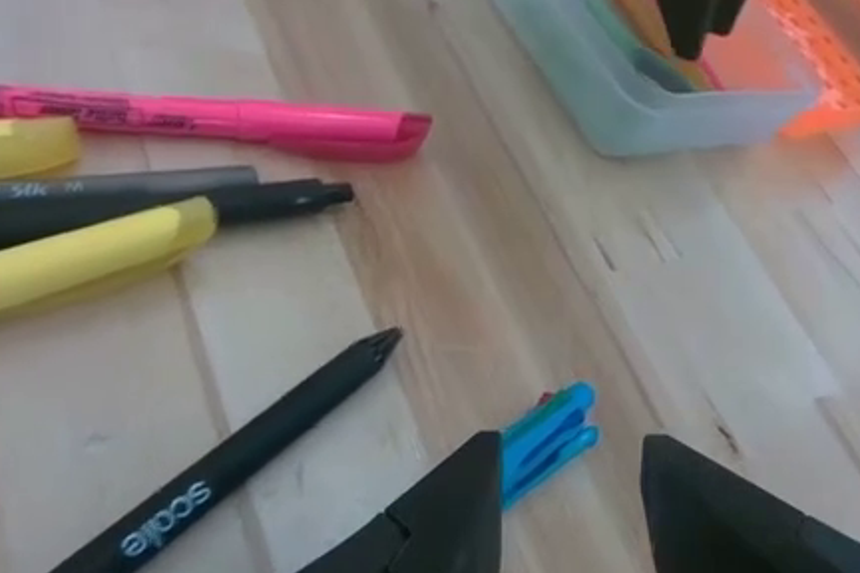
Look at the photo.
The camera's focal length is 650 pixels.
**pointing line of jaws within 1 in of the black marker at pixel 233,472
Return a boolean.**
False

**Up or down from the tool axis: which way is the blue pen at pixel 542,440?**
Down.

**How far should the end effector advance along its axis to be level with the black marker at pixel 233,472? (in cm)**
2.5 cm.

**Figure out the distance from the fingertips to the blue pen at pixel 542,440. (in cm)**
6.4 cm.

